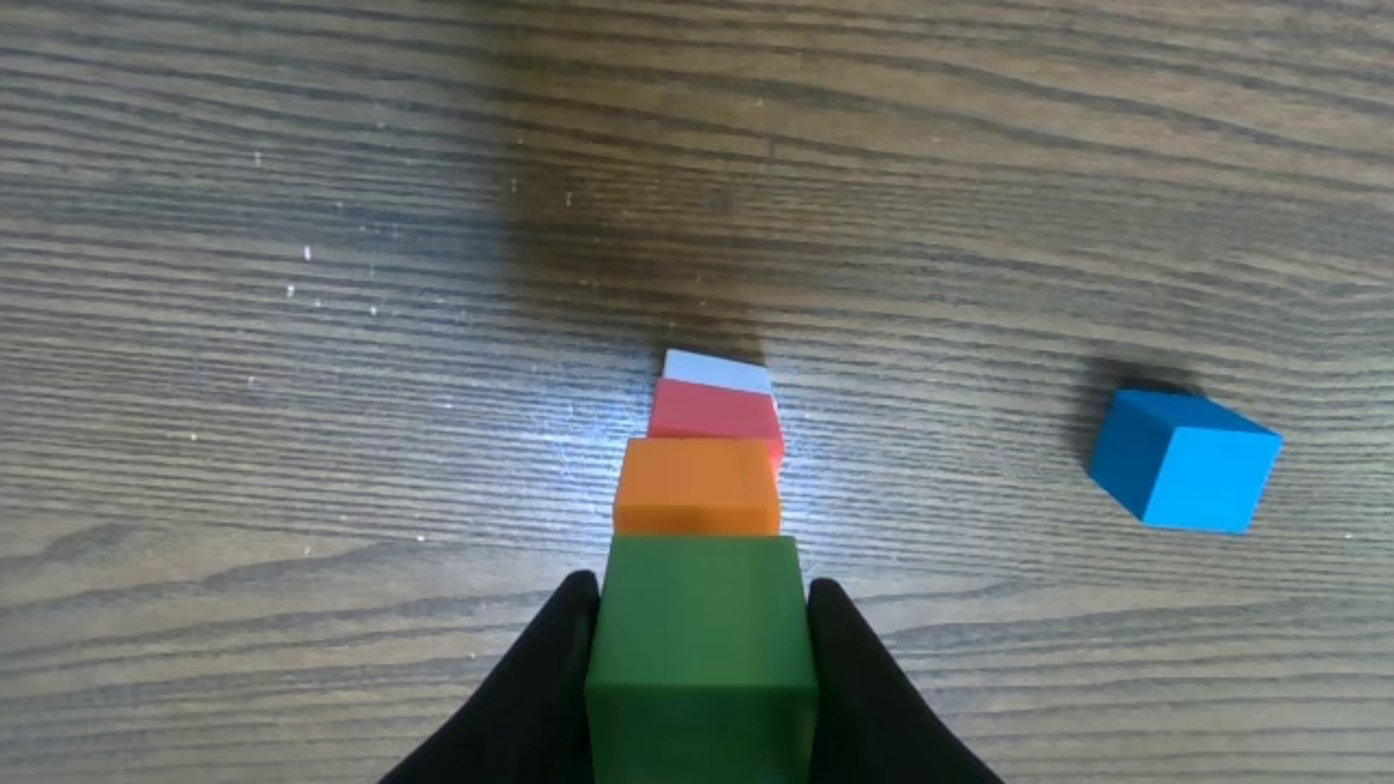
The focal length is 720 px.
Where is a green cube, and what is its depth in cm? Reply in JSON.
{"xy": [700, 678], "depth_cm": 8.0}
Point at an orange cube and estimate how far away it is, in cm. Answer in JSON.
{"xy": [700, 488], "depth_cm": 11.7}
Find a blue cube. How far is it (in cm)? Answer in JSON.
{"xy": [1183, 456], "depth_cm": 16.4}
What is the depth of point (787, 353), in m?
0.182
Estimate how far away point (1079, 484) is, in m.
0.195
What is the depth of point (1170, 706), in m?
0.221
